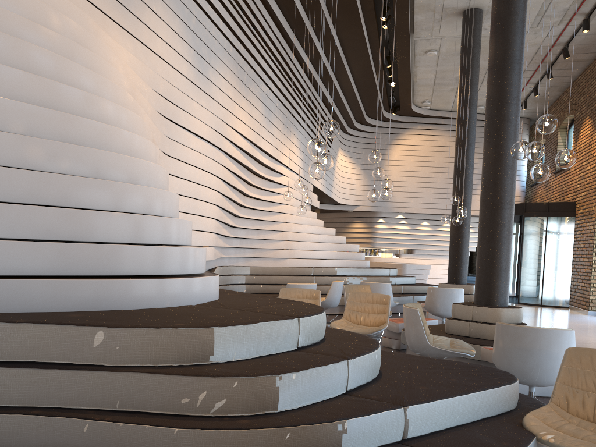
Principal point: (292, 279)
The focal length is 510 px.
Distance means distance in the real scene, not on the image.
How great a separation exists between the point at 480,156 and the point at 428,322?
1275 centimetres

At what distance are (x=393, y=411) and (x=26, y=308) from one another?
180 cm

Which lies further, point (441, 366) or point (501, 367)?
point (501, 367)

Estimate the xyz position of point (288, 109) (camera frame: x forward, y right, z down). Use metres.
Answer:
(9.92, -0.07, -3.29)

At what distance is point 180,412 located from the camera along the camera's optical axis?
214 cm

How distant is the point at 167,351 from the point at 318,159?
3330 mm

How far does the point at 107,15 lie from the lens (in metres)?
4.09

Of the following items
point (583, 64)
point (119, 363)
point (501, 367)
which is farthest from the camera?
point (583, 64)

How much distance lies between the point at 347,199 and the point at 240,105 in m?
10.8

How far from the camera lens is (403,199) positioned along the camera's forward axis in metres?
17.9

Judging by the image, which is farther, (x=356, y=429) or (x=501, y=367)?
(x=501, y=367)

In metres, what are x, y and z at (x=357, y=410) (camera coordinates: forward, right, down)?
(2.33, 0.30, 0.59)

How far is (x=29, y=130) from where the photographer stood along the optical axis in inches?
106

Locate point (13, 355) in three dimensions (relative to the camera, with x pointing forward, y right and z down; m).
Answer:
(2.18, -1.18, 0.32)

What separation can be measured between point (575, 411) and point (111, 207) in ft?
9.48

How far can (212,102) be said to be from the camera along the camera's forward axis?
20.5ft

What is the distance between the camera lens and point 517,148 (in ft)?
14.7

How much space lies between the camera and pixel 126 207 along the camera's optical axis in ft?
9.87

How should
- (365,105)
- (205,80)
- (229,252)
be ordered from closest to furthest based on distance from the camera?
(205,80), (229,252), (365,105)

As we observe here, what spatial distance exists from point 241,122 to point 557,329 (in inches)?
201

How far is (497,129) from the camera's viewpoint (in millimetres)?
5738

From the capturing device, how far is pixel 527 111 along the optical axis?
1705 cm

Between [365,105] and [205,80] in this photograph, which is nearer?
[205,80]
